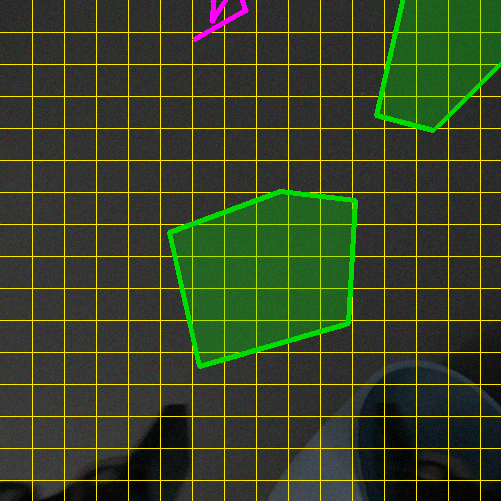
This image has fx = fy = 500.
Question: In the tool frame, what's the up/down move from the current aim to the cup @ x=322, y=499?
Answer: 13 millimeters down

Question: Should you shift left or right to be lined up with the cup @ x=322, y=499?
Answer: right

